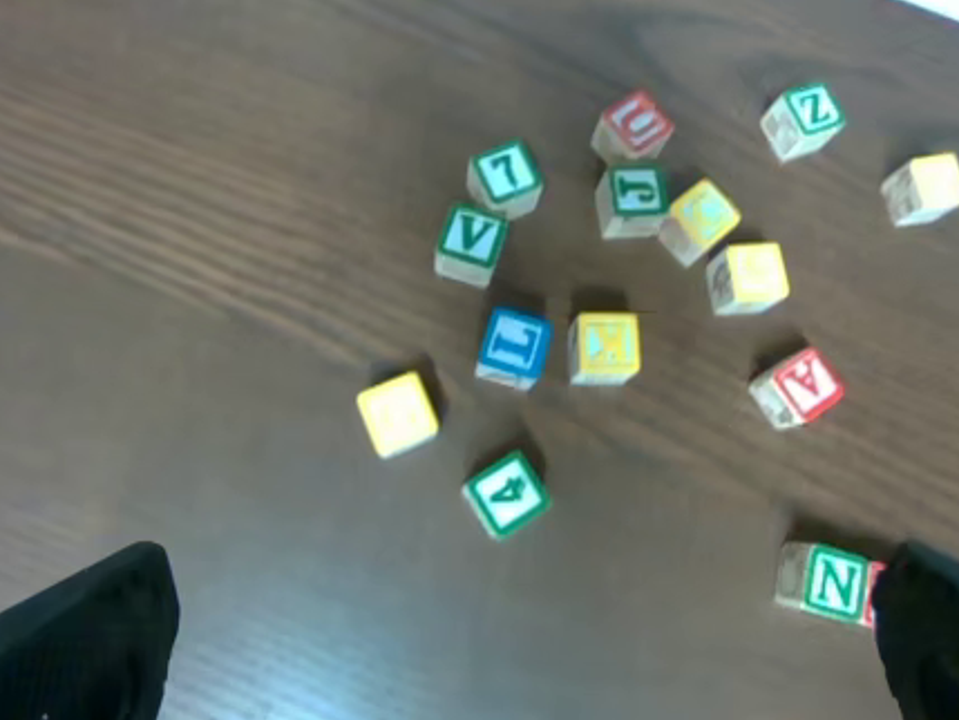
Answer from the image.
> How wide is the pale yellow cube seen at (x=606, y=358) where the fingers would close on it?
Approx. 1.3 inches.
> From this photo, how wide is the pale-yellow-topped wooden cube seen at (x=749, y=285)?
Approx. 1.6 inches.
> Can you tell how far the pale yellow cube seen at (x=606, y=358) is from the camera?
Approx. 14.1 inches.
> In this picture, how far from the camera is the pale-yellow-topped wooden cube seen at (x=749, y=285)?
Approx. 14.9 inches.
